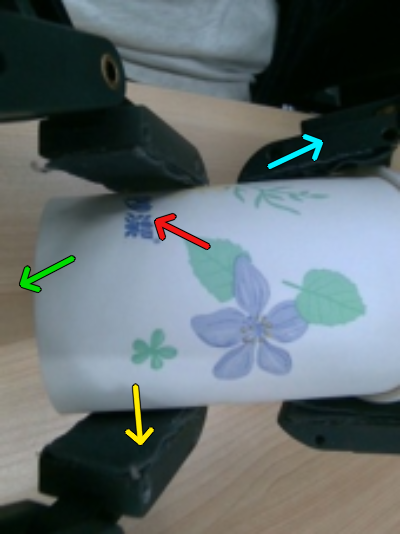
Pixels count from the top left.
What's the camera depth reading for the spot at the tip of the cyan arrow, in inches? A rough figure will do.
approx. 4 in
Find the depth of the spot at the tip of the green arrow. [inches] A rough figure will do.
approx. 7 in
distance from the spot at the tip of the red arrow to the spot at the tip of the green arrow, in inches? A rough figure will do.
approx. 5 in
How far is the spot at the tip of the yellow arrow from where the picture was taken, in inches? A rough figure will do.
approx. 3 in
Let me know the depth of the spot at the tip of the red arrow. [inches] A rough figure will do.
approx. 3 in
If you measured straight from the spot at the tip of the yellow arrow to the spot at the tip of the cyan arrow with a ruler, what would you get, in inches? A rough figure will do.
approx. 3 in
